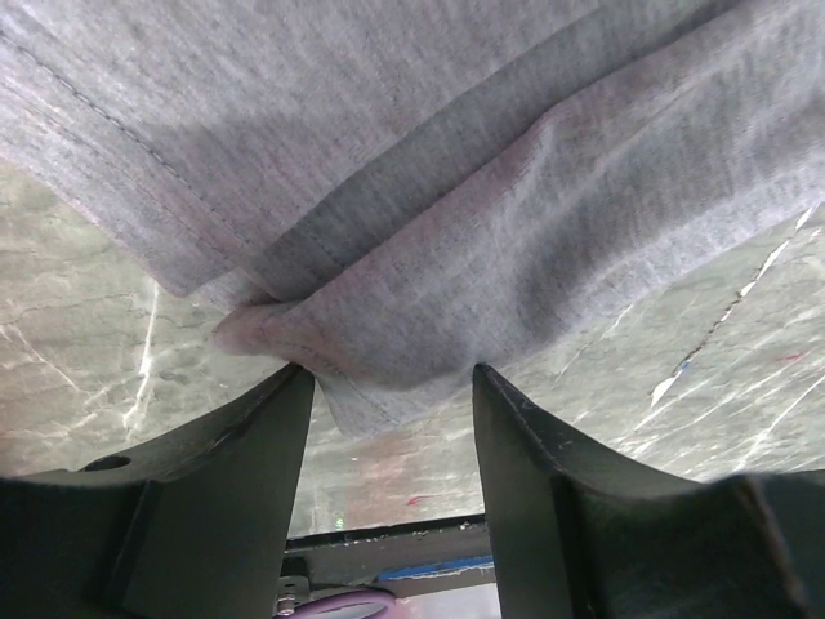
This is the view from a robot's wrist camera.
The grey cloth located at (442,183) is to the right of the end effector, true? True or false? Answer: True.
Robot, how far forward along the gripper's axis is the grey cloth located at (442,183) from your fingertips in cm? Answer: 1.1 cm.
